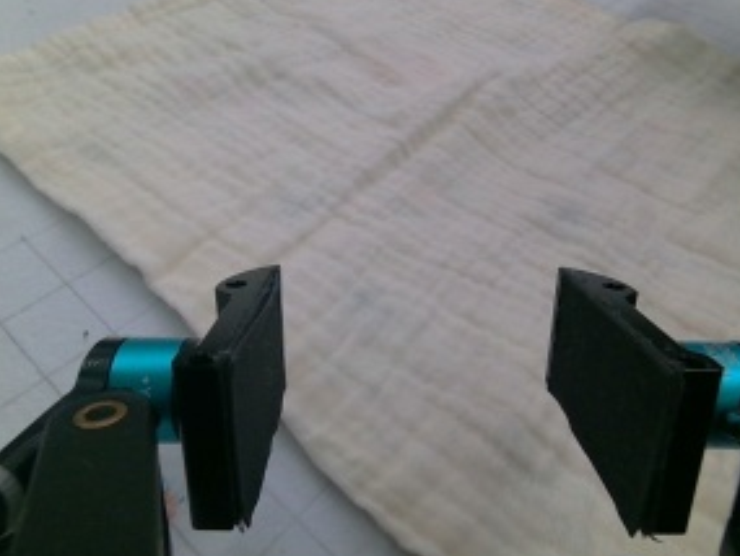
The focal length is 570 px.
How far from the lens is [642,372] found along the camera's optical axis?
0.245 feet

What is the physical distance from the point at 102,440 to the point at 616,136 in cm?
24.0

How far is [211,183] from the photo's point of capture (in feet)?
0.644

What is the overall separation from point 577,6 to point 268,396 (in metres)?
0.325

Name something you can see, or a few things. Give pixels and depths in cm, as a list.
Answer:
- cloth (437, 167): 21.6 cm

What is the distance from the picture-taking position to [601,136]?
0.795ft

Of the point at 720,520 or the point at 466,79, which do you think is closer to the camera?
the point at 720,520

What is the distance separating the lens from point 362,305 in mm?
170

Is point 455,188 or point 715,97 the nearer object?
point 455,188

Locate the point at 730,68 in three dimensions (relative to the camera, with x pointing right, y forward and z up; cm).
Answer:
(19.0, 29.8, 11.0)

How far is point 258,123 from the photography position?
0.222 metres

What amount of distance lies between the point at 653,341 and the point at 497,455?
0.078 metres

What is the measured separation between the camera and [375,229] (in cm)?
19.1

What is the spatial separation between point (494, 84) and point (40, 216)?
0.194 m

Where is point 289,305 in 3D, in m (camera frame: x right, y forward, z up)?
(-0.024, 0.167, -0.008)

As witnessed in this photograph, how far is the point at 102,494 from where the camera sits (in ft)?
0.181

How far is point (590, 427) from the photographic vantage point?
0.290 ft

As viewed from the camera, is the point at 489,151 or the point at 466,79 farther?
the point at 466,79
